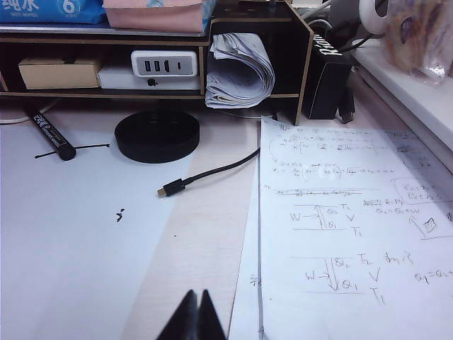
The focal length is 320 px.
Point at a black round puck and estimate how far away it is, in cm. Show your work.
Pixel: (157, 135)
Endpoints: (115, 136), (199, 136)
Size in the image = 199 - 115 = 84 px
Real size ≈ 9.6 cm
Depth = focal length * real size / size in the image = 320 * 9.6 / 84 = 36.6 cm
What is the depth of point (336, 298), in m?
0.229
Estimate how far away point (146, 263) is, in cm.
25.2
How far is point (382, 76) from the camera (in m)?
0.463
